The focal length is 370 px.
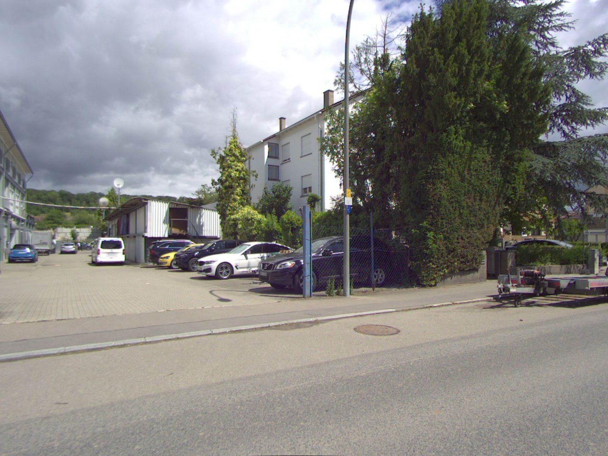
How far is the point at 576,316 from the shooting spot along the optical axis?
23.9ft

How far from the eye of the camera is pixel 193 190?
164ft

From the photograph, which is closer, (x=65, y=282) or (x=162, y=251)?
(x=65, y=282)

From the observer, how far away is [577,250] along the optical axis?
56.6ft

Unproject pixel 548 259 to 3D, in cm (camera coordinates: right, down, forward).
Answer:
(1070, 132, 1649)

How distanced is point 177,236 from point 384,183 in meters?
20.6

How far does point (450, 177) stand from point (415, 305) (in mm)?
4908

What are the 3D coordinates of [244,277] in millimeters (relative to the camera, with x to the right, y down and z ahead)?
(-2279, 1841, 14262)

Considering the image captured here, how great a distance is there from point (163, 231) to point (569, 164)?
80.3 ft

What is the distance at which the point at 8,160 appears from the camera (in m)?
35.0

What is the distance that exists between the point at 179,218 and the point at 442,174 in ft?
71.1

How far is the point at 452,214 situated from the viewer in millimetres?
12014

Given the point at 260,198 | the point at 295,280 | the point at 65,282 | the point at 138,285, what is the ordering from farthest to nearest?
1. the point at 260,198
2. the point at 65,282
3. the point at 138,285
4. the point at 295,280

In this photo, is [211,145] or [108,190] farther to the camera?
[108,190]

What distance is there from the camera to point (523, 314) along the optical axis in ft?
25.0

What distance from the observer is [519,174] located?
13566 mm

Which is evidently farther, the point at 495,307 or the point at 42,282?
the point at 42,282

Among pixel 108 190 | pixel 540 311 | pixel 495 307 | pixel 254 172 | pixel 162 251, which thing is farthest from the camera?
pixel 108 190

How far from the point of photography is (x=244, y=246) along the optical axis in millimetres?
15811

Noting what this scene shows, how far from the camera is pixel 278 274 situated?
414 inches

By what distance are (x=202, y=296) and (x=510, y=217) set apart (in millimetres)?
17052

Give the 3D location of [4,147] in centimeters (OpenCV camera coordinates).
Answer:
(-2463, -634, 3046)

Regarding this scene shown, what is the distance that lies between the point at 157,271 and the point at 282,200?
9.54m
